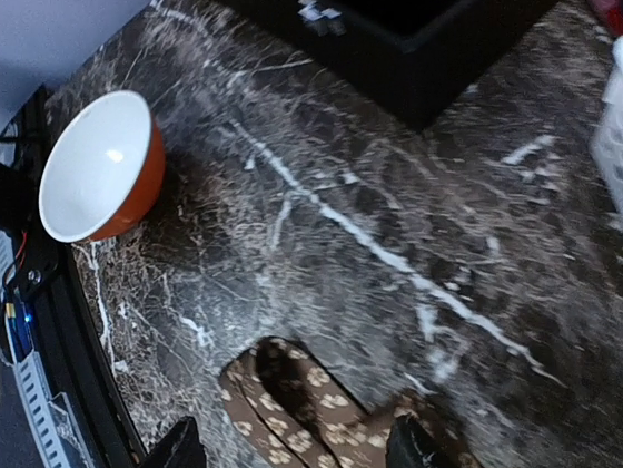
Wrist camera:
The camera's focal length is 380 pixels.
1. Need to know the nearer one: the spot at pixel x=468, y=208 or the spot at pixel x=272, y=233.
The spot at pixel x=468, y=208.
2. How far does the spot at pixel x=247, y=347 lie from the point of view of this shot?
Approximately 218 mm.
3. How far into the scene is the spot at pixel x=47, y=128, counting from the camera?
Approximately 364 mm.
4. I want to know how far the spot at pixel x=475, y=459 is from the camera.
Approximately 163 mm.
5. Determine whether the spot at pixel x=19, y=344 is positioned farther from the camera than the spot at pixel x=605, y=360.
Yes.
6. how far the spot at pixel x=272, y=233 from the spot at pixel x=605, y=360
Approximately 212 mm.
